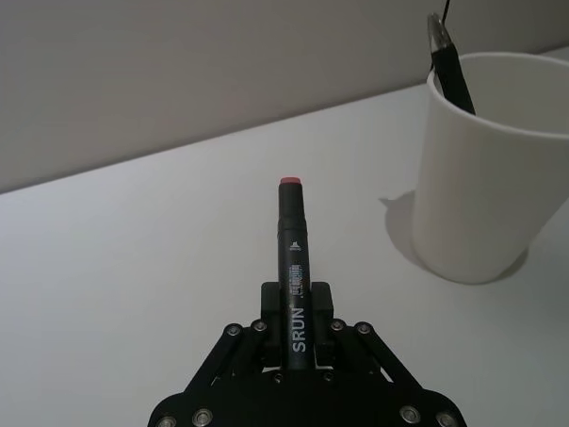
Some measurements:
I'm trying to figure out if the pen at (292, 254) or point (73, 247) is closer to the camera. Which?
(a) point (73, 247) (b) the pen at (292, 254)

(b)

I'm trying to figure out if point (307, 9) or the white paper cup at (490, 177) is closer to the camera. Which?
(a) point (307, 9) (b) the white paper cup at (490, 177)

(b)

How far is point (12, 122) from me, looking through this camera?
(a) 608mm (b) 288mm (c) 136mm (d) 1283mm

(b)

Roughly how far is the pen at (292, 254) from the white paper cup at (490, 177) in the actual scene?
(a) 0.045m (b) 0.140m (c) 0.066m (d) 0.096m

(d)

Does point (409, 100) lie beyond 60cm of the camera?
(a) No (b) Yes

(a)

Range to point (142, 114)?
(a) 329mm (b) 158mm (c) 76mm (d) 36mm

(a)

